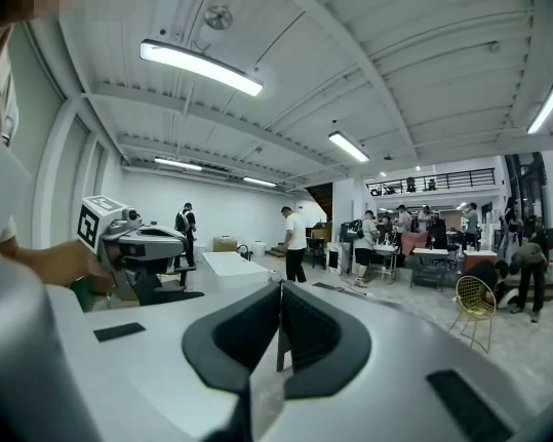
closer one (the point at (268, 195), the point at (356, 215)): the point at (356, 215)
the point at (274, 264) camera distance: 4.70m
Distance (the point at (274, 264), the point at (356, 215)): 2.76m
